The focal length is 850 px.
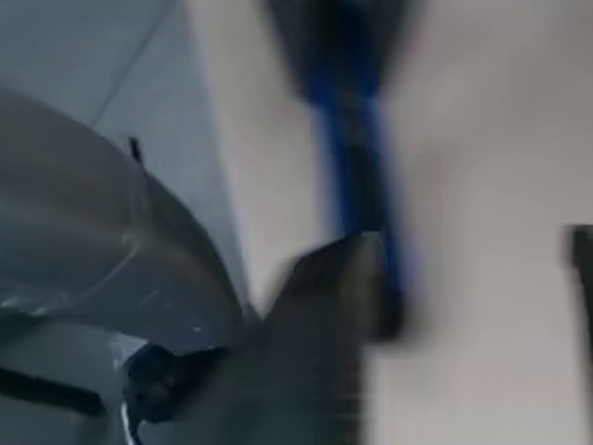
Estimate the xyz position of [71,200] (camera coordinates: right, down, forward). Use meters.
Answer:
(-0.109, -0.012, 0.442)

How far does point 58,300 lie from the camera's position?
484mm

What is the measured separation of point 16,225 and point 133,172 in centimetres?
8.6

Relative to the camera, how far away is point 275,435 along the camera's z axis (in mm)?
64

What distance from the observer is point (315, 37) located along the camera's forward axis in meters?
0.192

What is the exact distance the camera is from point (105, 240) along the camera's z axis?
0.465m

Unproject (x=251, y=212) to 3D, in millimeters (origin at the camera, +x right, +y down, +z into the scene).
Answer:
(-11, -3, 221)

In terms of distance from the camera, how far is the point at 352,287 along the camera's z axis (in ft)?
0.266

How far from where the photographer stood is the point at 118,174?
47.5 centimetres

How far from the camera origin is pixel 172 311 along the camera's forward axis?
540mm

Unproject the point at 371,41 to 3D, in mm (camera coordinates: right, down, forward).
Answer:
(17, -41, 190)

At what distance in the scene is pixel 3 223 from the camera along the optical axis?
1.362 feet

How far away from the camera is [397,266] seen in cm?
20.0
